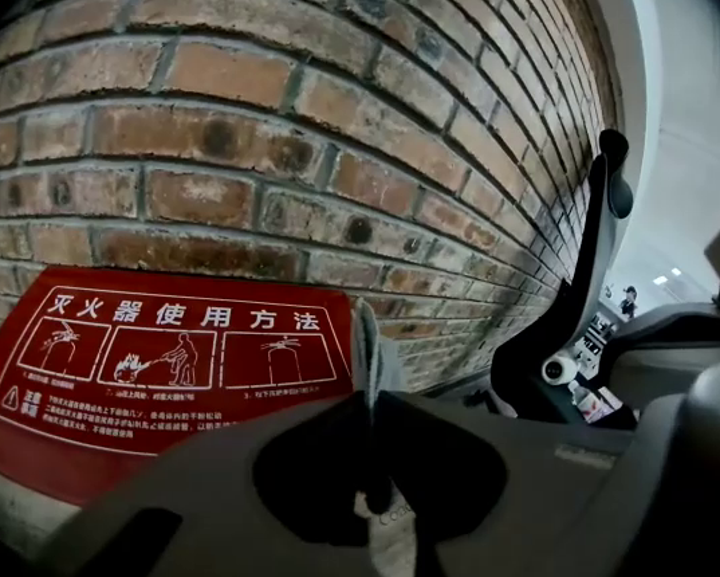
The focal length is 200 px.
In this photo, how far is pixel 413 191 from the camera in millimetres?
240

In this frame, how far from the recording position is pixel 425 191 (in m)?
0.246

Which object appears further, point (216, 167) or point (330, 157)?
point (330, 157)

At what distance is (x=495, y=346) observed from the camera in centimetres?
83.9

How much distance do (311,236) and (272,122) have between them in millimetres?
122

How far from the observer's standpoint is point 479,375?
0.994 m

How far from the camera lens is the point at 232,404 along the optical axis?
0.334ft

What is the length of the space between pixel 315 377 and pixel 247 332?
0.066 meters

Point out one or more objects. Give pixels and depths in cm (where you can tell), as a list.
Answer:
- cloth (368, 345): 10.1 cm
- box (158, 356)

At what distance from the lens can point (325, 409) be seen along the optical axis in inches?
3.04

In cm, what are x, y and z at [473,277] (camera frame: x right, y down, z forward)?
(24.9, -2.6, 40.7)

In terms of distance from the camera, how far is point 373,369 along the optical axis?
0.093m

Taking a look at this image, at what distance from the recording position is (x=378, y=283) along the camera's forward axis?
30.7cm

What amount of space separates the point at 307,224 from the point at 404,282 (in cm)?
18.3

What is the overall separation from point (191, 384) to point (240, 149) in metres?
0.192

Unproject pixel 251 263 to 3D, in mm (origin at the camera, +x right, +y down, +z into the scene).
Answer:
(-123, -28, 214)

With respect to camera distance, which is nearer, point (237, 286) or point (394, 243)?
point (237, 286)

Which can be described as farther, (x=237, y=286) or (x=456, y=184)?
(x=456, y=184)
